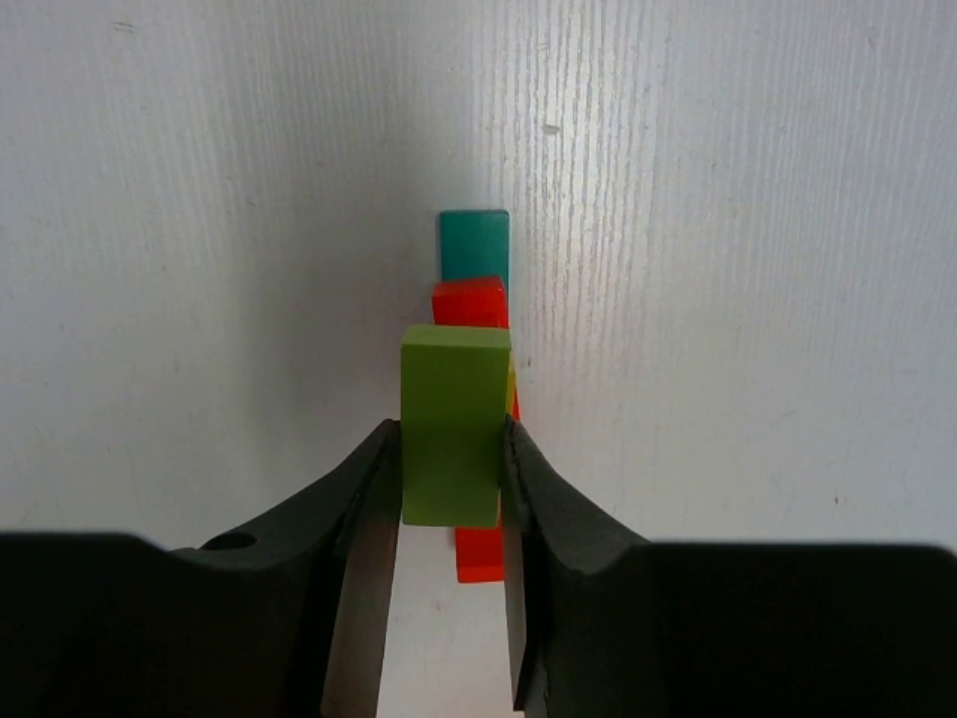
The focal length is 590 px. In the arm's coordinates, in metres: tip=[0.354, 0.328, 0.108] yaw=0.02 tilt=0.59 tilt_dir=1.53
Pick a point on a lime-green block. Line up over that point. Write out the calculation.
Lime-green block: at (452, 427)
Going straight down, the gripper lands at: (454, 433)
Gap right in the picture ≈ -0.001 m
Gap up in the picture ≈ 0.004 m
Picture right, in the arm's axes = (cos(yaw), sin(yaw)) = (cos(0.02), sin(0.02)) = (1.000, 0.020)
Picture up, in the arm's axes = (-sin(yaw), cos(yaw)) = (-0.020, 1.000)
Move = gap right × picture right + gap up × picture up = -0.001 × (1.000, 0.020) + 0.004 × (-0.020, 1.000) = (-0.001, 0.004) m
New position = tip + move = (0.354, 0.328) + (-0.001, 0.004) = (0.353, 0.332) m
Distance to move = √((-0.001)² + 0.004²) = 0.004 m
Already lined up (within 0.02 m)? 0.004 < 0.02, so yes
